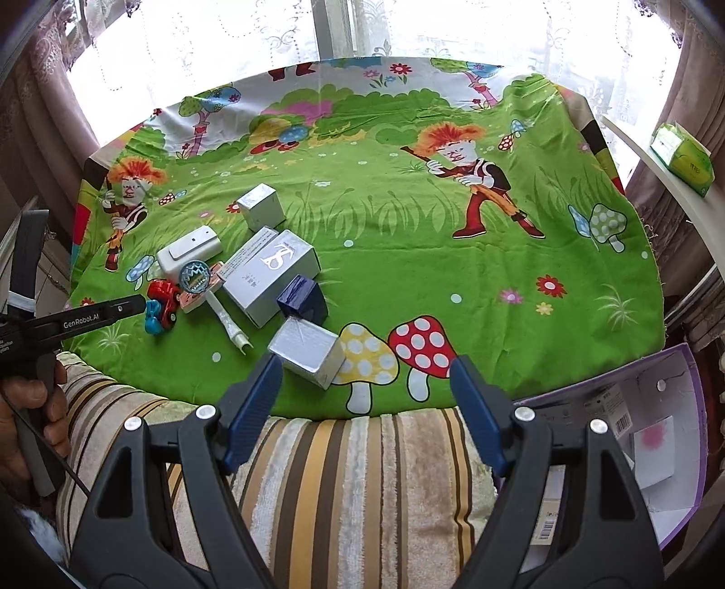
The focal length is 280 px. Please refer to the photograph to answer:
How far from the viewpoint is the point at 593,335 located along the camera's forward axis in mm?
200

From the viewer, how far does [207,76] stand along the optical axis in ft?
1.49

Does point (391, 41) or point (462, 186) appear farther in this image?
point (391, 41)

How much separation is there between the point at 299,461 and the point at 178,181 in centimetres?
52.9

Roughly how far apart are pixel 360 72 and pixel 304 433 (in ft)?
1.99

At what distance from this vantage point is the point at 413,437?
0.15 metres

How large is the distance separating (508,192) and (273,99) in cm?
48.6

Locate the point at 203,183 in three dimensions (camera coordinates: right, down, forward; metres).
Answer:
(-0.296, -0.178, 0.421)

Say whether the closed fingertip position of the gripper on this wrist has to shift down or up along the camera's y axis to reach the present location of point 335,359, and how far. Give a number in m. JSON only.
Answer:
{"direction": "down", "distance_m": 0.020}

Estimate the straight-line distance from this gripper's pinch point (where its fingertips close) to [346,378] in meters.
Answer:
0.09

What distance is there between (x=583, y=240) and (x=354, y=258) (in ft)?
0.85

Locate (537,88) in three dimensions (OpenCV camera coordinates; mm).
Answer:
(286, -325, 318)

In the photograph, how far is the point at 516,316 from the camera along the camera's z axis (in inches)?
8.78

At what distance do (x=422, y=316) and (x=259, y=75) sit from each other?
0.60 m

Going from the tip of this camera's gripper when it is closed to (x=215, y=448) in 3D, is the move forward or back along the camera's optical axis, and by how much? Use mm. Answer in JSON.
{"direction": "back", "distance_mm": 70}

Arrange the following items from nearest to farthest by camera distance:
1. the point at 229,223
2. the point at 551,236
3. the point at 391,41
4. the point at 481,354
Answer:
the point at 481,354
the point at 551,236
the point at 229,223
the point at 391,41

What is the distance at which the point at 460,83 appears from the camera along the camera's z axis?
43.6cm

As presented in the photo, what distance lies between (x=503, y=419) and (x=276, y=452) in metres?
0.13

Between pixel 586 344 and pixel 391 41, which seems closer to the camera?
pixel 586 344

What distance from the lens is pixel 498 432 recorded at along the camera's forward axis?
0.07 m

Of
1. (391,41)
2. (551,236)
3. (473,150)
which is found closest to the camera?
(551,236)

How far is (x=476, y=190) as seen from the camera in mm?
335

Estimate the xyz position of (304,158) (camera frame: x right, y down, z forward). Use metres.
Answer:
(-0.103, -0.202, 0.420)

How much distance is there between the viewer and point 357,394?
201 mm

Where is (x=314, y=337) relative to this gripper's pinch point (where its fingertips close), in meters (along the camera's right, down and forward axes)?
(-0.037, 0.002, 0.060)

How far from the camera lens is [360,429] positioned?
0.522 feet

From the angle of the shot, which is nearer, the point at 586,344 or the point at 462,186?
the point at 586,344
